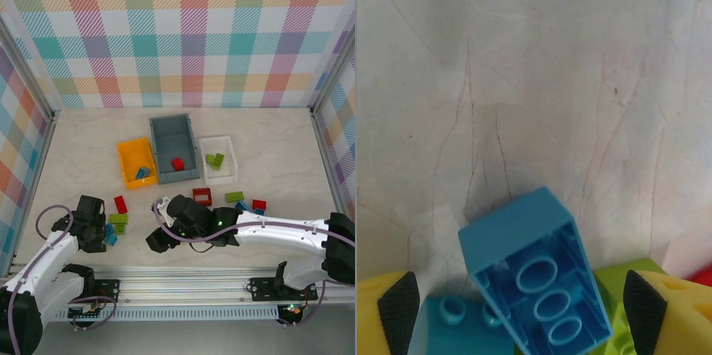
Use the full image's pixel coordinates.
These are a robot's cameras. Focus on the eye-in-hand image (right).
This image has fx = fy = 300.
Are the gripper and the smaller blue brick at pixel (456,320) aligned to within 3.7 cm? Yes
